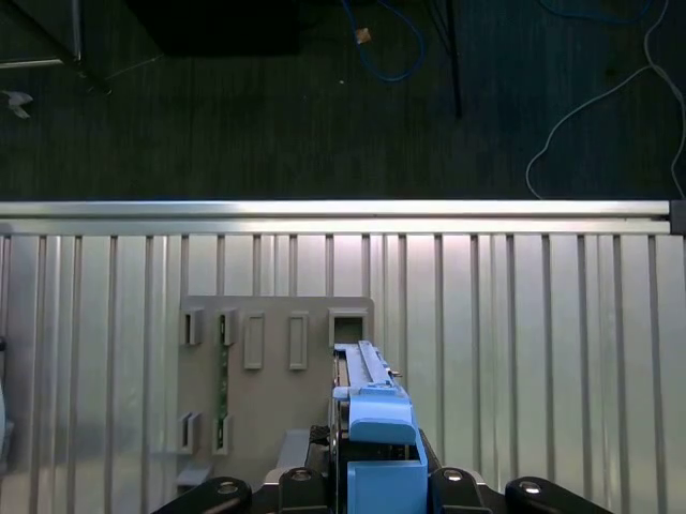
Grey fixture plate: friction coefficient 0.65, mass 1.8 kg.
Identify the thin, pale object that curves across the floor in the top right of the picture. It is a light grey cable.
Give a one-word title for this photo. Workbench
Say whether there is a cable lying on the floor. Yes, there is.
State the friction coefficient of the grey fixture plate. 0.65
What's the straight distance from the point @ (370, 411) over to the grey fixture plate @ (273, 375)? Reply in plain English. Straight-line distance, the point @ (370, 411) to the grey fixture plate @ (273, 375): 35 cm.
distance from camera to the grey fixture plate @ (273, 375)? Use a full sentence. The distance between the lens and the grey fixture plate @ (273, 375) is 45 cm.
